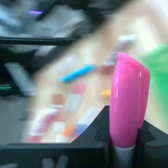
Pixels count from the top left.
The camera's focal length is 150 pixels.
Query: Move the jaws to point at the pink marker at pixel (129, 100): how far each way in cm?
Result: 0.2 centimetres right / 2.7 centimetres up.
